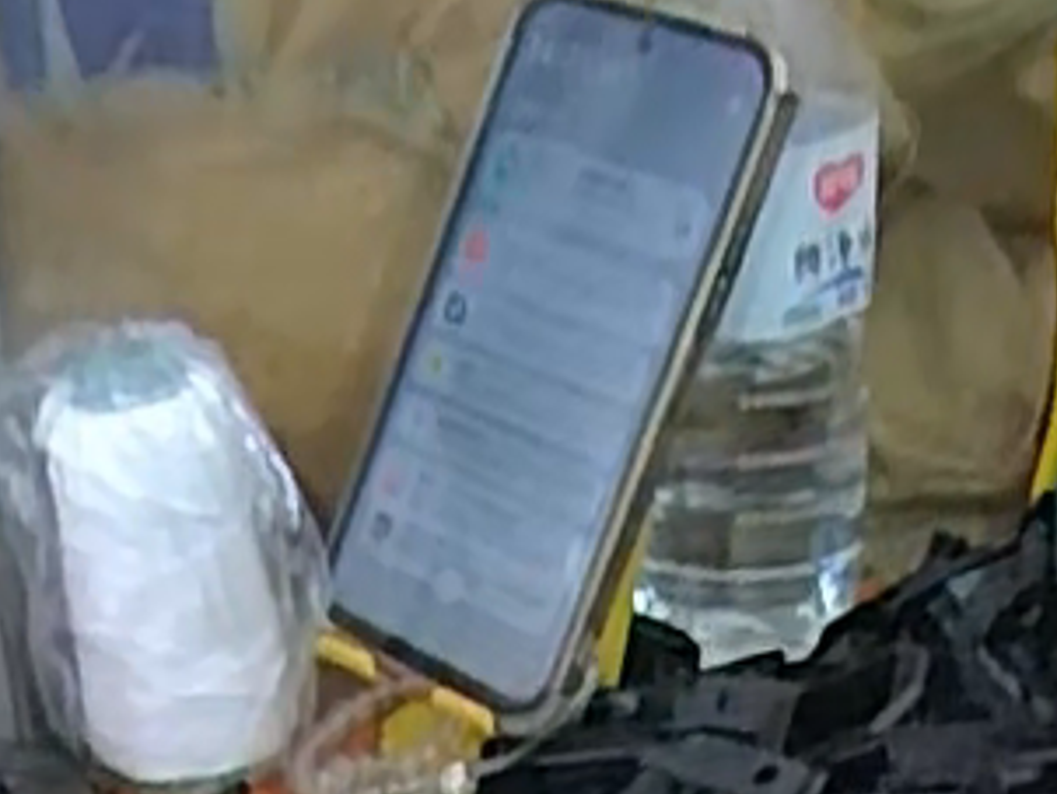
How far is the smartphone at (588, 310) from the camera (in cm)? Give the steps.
Opposite edges: (677, 13), (438, 686)
Actual size across the line of sight ≈ 17.1 cm
Size in the image = √((677 - 438)² + (686 - 13)²) = 714 px
Focal length ≈ 2130 px
Depth = focal length · actual size / size in the image = 2130 · 17.1 / 714 = 51.0 cm
